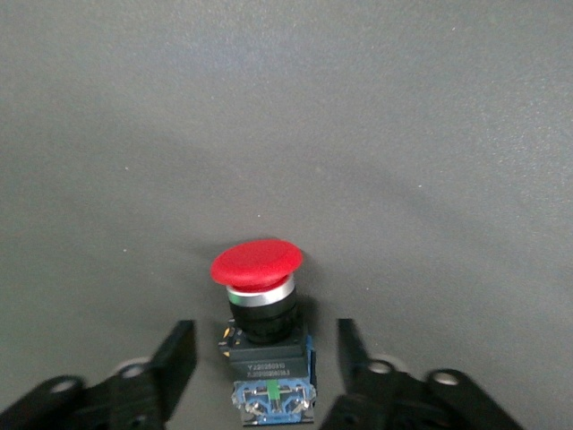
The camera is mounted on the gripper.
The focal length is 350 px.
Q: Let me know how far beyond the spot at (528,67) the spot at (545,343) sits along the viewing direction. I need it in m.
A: 0.024 m
